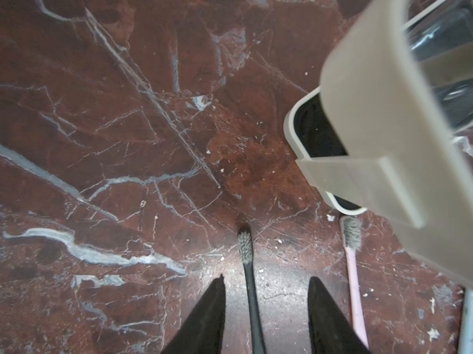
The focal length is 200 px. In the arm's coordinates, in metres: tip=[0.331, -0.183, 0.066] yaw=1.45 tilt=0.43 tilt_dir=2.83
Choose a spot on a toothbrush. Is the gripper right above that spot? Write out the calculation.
Toothbrush: at (351, 225)
Where the gripper would land: (259, 244)
Offset right in the image ≈ 0.062 m
Offset up in the image ≈ 0.017 m
Image right, in the arm's axes = (cos(yaw), sin(yaw)) = (cos(1.45), sin(1.45)) = (0.121, 0.993)
Image up, in the arm's axes = (-sin(yaw), cos(yaw)) = (-0.993, 0.121)
Move = offset right × image right + offset up × image up = 0.062 × (0.121, 0.993) + 0.017 × (-0.993, 0.121) = (-0.009, 0.064) m
Target = tip + move = (0.331, -0.183) + (-0.009, 0.064) = (0.322, -0.119) m
Distance to move = √((-0.009)² + 0.064²) = 0.065 m
Lined up (within 0.02 m)? 0.065 ≥ 0.02, so no
